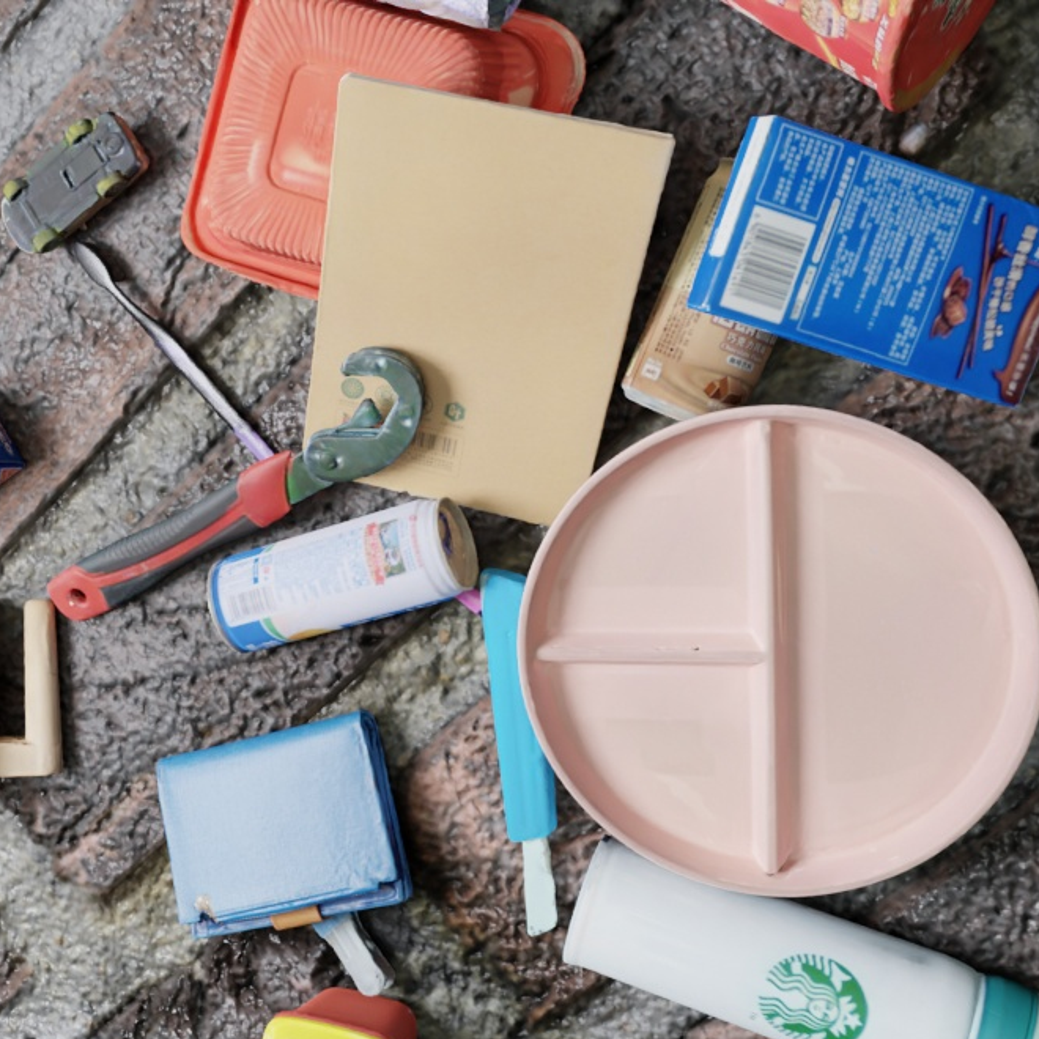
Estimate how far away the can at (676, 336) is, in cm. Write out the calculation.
Edges: (731, 158), (630, 400)
Physical size parallel to the image plane ≈ 12.1 cm
Size in the image = √((731 - 630)² + (400 - 158)²) = 262 px
Focal length ≈ 1440 px
Distance from the camera = focal length · physical size / size in the image = 1440 · 12.1 / 262 = 66.5 cm
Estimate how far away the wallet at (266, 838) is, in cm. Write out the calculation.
Edges: (168, 853), (396, 808)
Physical size parallel to the image plane ≈ 12.7 cm
Size in the image = √((396 - 168)² + (853 - 808)²) = 232 px
Distance from the camera = focal length · physical size / size in the image = 1440 · 12.7 / 232 = 78.8 cm
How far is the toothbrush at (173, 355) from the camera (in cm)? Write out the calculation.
Edges: (72, 241), (268, 457)
Physical size parallel to the image plane ≈ 16.1 cm
Size in the image = √((268 - 72)² + (457 - 241)²) = 292 px
Distance from the camera = focal length · physical size / size in the image = 1440 · 16.1 / 292 = 79.4 cm
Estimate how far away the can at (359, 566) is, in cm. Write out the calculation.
Edges: (210, 612), (473, 538)
Physical size parallel to the image plane ≈ 14.1 cm
Size in the image = √((473 - 210)² + (612 - 538)²) = 273 px
Distance from the camera = focal length · physical size / size in the image = 1440 · 14.1 / 273 = 74.4 cm
